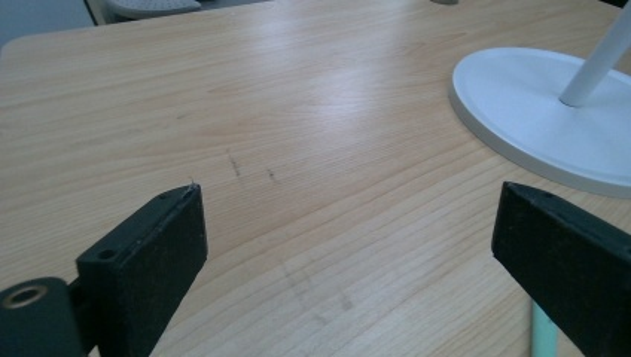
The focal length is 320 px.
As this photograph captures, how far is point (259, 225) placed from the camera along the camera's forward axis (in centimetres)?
19.7

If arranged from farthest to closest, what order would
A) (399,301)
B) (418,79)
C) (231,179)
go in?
1. (418,79)
2. (231,179)
3. (399,301)

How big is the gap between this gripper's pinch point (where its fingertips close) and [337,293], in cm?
7.9

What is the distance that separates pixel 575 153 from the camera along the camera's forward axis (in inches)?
9.64

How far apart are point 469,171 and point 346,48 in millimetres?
201

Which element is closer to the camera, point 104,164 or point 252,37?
point 104,164

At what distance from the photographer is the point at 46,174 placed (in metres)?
0.215

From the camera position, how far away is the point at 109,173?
0.219 meters

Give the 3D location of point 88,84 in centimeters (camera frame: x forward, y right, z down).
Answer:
(28.8, -20.4, -8.5)

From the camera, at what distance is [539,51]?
35.7 centimetres

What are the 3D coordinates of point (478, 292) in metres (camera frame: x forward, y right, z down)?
(0.176, 0.089, 0.062)

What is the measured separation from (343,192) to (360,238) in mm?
37

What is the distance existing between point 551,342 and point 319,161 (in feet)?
0.550

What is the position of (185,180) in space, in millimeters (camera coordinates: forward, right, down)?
(218, -88, 1)

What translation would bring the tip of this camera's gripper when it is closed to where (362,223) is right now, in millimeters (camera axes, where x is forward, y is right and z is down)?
(89, 20, 21)

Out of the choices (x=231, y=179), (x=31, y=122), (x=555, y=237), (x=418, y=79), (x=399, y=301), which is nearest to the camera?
(x=555, y=237)

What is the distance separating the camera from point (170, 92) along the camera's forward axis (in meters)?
0.285

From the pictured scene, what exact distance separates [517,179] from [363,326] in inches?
6.44

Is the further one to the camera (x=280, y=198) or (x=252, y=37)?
(x=252, y=37)

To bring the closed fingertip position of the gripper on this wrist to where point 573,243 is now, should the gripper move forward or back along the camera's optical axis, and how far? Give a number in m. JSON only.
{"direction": "back", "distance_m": 0.045}

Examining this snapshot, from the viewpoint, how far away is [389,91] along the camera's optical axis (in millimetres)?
306

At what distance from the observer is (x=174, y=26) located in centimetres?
37.4

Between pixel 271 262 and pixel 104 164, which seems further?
pixel 104 164

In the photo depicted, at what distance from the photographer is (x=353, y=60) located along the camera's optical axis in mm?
342

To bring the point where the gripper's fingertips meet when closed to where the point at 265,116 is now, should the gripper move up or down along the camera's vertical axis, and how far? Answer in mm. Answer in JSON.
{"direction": "up", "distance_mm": 59}

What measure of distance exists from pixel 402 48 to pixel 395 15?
0.094m

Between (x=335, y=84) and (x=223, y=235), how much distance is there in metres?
0.186
